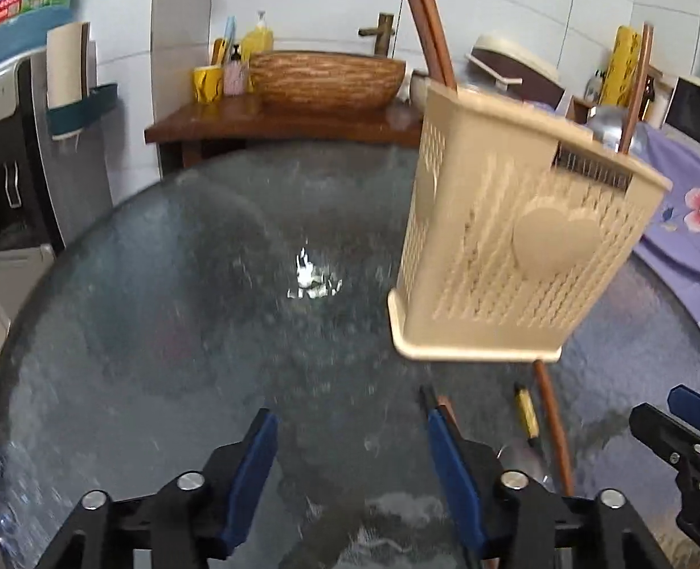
Looking at this photo, what's the depth of the surface at (242,290)?
A: 252 mm B: 126 mm C: 178 mm
A
Estimate the true distance between the surface at (547,76) and the surface at (645,255).
A: 585 mm B: 2182 mm C: 4216 mm D: 1129 mm
A
The surface at (392,41) and the surface at (518,335): which of them is farther from the lens?
A: the surface at (518,335) B: the surface at (392,41)
B
Taking depth into account, what's the distance between the surface at (392,41) and the surface at (242,290)?
A: 2728 mm B: 1694 mm C: 1053 mm
C
Identify the one closer to the camera: the surface at (645,255) or the surface at (547,76).
A: the surface at (547,76) B: the surface at (645,255)
B
